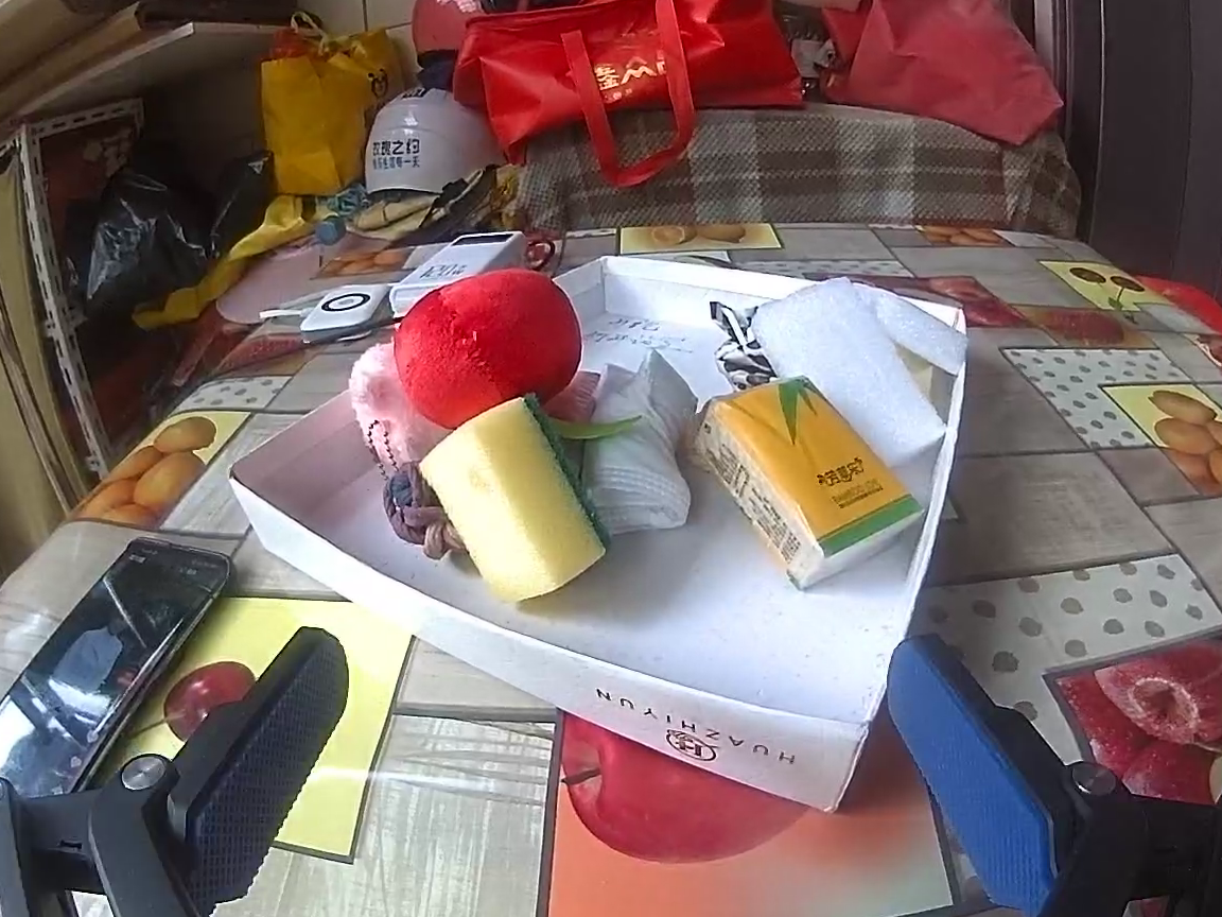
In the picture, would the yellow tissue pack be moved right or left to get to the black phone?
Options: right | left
left
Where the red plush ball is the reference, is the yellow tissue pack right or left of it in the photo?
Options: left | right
right
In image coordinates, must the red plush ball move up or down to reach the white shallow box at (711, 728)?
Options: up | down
down
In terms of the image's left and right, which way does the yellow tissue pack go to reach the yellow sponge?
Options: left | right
left
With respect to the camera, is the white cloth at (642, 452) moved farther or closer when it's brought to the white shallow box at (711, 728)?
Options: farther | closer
closer
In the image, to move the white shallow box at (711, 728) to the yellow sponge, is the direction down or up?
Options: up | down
up
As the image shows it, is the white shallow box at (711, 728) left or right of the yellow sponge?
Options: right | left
right
